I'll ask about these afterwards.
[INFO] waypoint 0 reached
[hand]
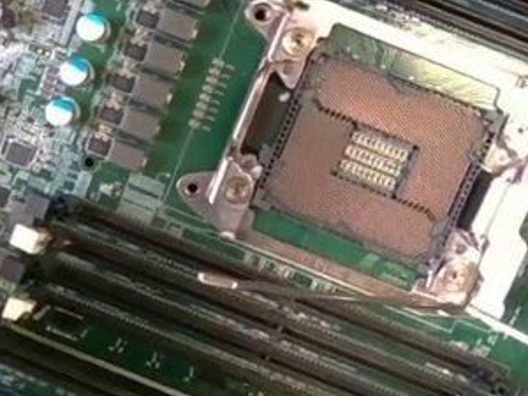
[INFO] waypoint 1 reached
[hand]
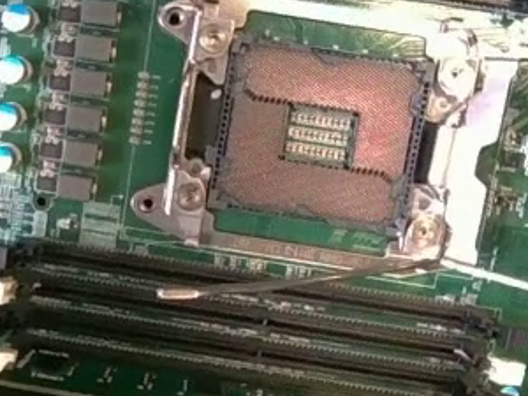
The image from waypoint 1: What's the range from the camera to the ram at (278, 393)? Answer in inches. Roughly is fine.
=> 8
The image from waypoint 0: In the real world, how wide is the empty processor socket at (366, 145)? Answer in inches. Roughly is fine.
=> 2
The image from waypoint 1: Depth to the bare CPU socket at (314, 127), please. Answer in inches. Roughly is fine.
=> 8
